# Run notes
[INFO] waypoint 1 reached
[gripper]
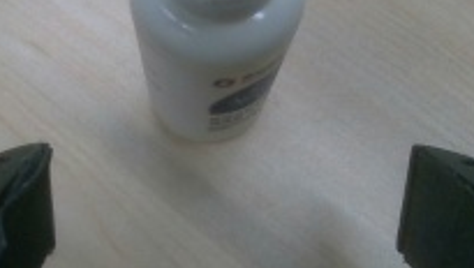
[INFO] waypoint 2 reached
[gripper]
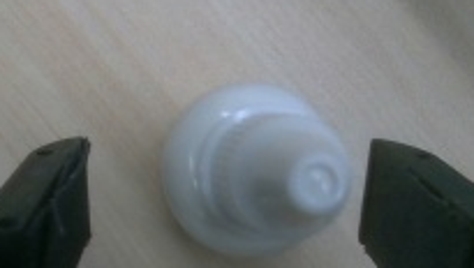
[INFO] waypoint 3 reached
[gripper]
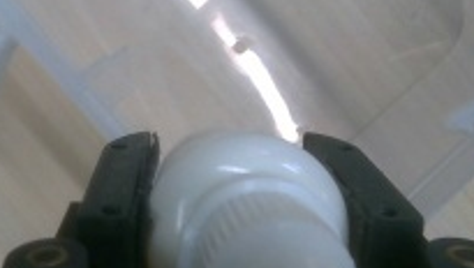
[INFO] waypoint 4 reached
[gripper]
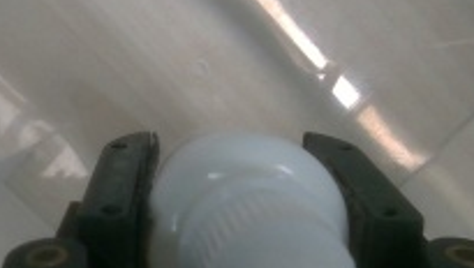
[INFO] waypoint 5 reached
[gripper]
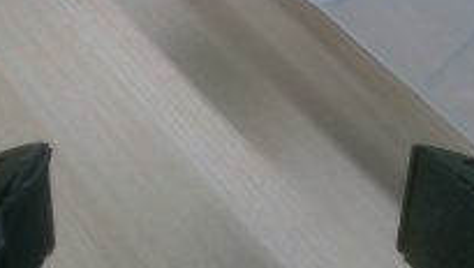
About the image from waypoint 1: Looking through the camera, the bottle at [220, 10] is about three inches away.
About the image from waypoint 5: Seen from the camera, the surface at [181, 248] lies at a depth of six inches.
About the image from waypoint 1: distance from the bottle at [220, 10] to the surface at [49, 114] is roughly three inches
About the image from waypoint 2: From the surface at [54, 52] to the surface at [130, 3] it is one inch.
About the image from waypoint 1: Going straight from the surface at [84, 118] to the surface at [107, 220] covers one inch.
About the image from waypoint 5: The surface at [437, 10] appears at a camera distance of eight inches.
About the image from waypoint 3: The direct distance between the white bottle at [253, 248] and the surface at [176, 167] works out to one inch.
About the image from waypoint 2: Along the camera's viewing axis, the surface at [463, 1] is six inches out.
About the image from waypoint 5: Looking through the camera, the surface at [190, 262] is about six inches away.
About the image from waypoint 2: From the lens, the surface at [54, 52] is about five inches away.
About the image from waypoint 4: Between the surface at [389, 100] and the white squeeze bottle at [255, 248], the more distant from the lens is the surface at [389, 100].
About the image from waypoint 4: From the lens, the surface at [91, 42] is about six inches away.
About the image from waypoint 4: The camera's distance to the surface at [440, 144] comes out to seven inches.
